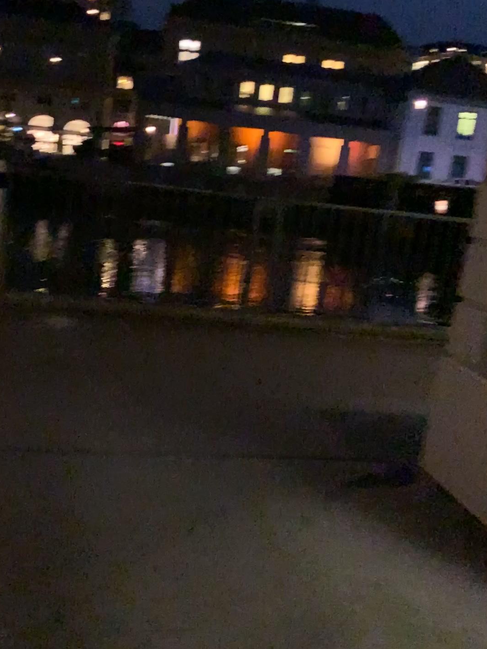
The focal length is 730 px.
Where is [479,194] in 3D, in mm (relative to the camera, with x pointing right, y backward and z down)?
(997, -3107, -549)

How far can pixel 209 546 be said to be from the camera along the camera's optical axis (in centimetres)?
258

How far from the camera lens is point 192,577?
7.80ft

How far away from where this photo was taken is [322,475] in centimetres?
335

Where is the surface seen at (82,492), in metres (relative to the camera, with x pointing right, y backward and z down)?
(-0.64, -2.88, 0.67)

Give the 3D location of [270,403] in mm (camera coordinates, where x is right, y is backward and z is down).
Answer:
(160, -4275, 464)

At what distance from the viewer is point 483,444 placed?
10.1 feet

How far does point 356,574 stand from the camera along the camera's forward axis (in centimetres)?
251

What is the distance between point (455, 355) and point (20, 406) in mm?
2158

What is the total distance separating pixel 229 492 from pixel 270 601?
2.58ft

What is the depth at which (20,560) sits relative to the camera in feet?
7.82

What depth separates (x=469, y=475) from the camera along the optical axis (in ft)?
10.4

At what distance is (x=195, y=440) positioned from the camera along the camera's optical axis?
356cm

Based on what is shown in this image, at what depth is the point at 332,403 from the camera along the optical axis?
440 centimetres
